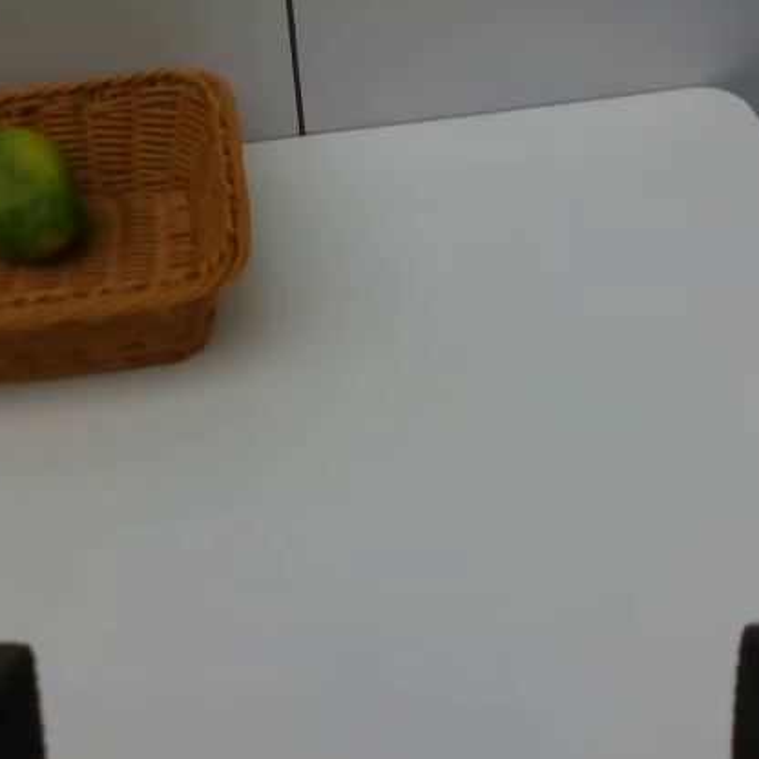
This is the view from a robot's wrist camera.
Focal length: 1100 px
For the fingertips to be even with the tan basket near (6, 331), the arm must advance 35.8 centimeters.
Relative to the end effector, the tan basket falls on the left.
